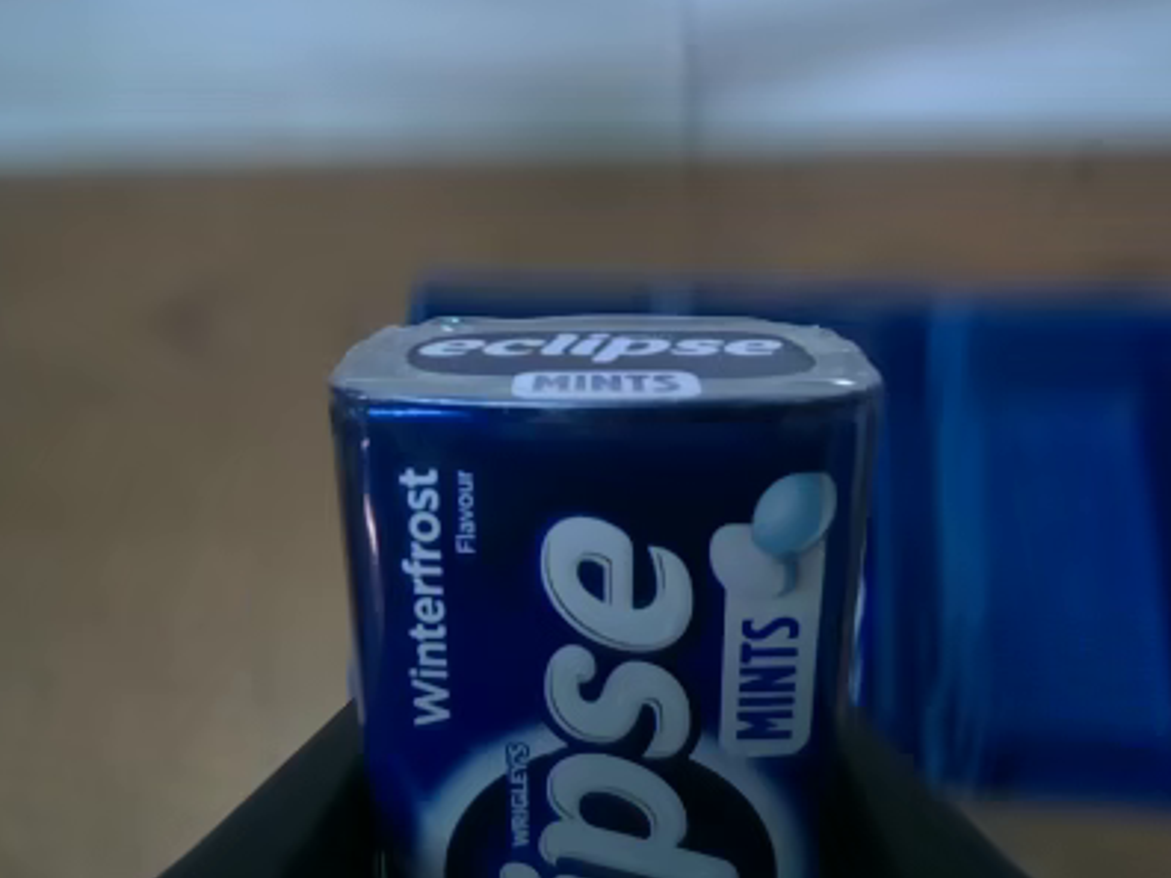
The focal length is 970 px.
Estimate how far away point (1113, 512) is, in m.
0.38
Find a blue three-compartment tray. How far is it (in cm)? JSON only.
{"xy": [1104, 536], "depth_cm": 38.1}
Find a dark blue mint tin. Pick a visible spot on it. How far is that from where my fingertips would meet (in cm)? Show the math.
Where the fingertips would meet: at (627, 694), depth ~ 9.9 cm
Dark blue mint tin: at (613, 607), depth ~ 6.8 cm
Ahead = object depth - fingertip depth = 6.8 - 9.9 = -3.1 cm
Right of the fingertips ~ -0.1 cm
Down from the fingertips ~ -1.6 cm
Distance = sqrt(ahead**2 + right**2 + down**2) = sqrt((-3.1)**2 + (-0.1)**2 + (-1.6)**2) = 3.5 cm
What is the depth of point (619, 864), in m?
0.07
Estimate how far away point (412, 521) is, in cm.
6.7
